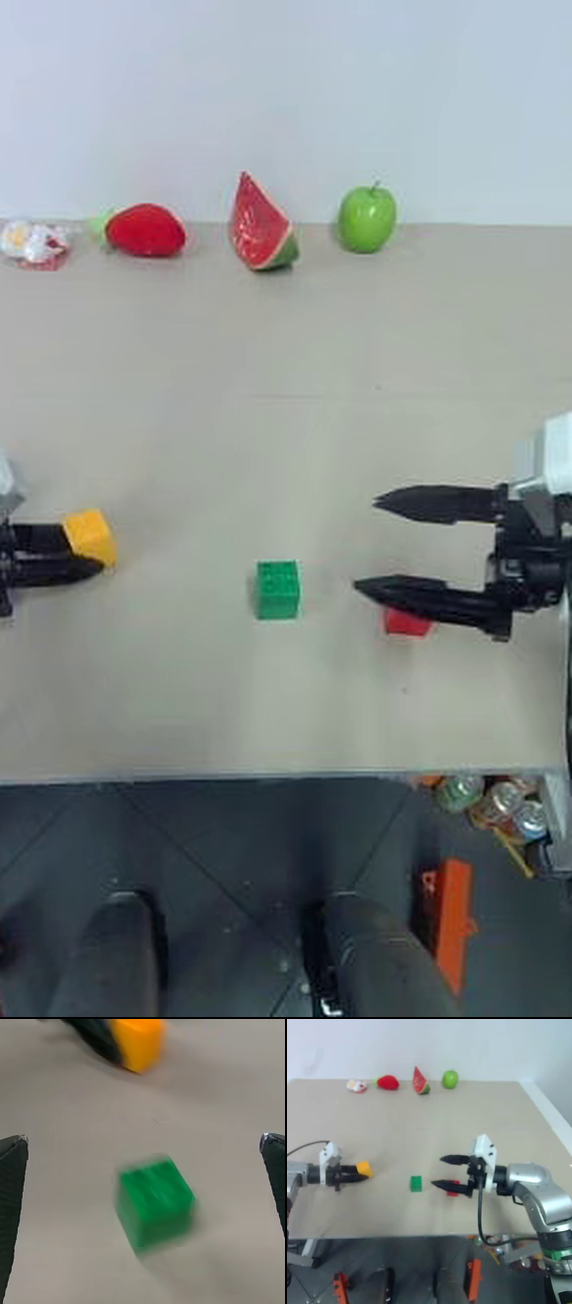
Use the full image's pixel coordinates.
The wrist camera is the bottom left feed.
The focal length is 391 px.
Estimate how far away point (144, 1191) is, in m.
0.19
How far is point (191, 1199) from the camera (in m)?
0.19
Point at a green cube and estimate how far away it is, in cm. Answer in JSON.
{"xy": [156, 1202], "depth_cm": 18.8}
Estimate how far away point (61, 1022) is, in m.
0.38
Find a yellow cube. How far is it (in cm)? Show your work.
Position in the image: (138, 1037)
Edges: (117, 1045), (165, 1029)
Apparent size = sqrt((165 - 117)^2 + (1045 - 1029)^2) = 51 px
Real size ≈ 4.0 cm
Distance from the camera = focal length * real size / apparent size = 391 * 4.0 / 51 = 30.7 cm
